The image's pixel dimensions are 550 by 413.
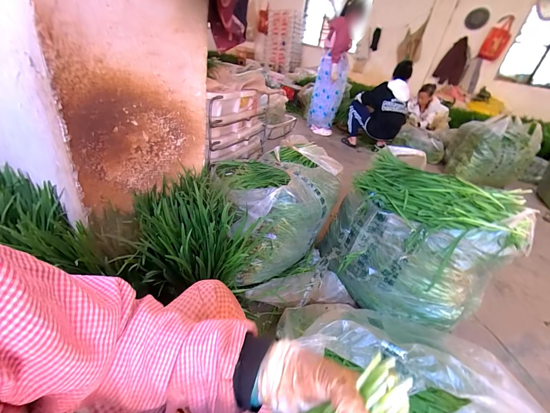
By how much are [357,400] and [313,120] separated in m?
2.61

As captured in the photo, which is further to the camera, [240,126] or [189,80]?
[240,126]

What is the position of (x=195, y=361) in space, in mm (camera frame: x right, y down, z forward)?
(-79, 155, 263)

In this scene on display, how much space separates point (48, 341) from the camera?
0.19 m

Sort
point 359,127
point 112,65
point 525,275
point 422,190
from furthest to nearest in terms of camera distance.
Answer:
point 359,127 → point 525,275 → point 422,190 → point 112,65

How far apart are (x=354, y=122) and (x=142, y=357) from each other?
8.308 feet

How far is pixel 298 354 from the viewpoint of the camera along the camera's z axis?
0.26 metres

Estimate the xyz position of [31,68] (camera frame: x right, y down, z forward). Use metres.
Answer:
(-0.406, -0.231, 0.440)

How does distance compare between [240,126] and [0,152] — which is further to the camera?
[240,126]

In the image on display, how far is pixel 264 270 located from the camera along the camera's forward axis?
90.6 centimetres

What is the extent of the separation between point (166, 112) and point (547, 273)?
1824 millimetres

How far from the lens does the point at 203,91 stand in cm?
71.3

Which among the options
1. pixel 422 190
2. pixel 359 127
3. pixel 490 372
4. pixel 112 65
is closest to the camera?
pixel 112 65

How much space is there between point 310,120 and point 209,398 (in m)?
2.70

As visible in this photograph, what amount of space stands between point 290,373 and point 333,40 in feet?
8.39

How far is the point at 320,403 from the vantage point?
228 millimetres

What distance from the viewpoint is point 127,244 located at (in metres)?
0.58

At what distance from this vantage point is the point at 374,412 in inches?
7.98

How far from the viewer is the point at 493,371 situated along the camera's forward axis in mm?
632

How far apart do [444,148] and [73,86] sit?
2659mm

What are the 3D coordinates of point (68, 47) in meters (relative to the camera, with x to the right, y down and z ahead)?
(-0.337, -0.260, 0.430)

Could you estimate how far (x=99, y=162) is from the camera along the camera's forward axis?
54.8 centimetres

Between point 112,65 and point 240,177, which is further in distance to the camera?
point 240,177
